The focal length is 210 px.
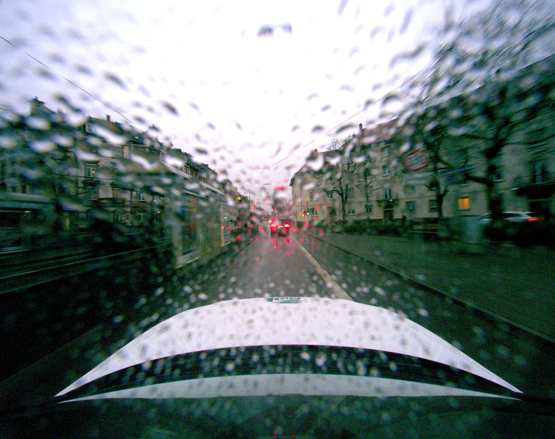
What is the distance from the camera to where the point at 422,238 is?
1137 centimetres

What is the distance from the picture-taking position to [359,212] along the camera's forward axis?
36165 mm

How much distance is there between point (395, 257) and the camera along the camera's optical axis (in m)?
7.14

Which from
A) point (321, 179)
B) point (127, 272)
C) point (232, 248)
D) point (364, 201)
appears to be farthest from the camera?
point (321, 179)

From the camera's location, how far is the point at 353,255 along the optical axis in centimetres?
868

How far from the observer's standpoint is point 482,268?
5.24 meters

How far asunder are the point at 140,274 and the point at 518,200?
33.5 m

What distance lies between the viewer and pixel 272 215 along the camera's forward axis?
225 ft

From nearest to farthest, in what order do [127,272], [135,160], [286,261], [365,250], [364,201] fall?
[127,272] < [135,160] < [286,261] < [365,250] < [364,201]

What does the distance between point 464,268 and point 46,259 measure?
50.5ft

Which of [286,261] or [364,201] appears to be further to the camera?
[364,201]

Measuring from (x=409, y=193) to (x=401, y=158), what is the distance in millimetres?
30039

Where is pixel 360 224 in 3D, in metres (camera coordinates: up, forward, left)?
(-0.55, 17.49, -6.64)

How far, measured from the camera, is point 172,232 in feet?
15.0

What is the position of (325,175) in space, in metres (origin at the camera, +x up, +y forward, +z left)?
(7.13, 34.94, -7.47)

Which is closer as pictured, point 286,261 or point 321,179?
point 286,261

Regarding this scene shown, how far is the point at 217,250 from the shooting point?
811cm

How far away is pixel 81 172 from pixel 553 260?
4763cm

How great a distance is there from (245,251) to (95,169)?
38025 mm

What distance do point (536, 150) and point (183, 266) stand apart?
109 feet

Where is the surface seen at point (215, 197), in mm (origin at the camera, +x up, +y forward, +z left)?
(788, 8086, 2568)

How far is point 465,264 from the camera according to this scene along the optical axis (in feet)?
18.7

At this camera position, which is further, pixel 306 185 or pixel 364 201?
pixel 306 185
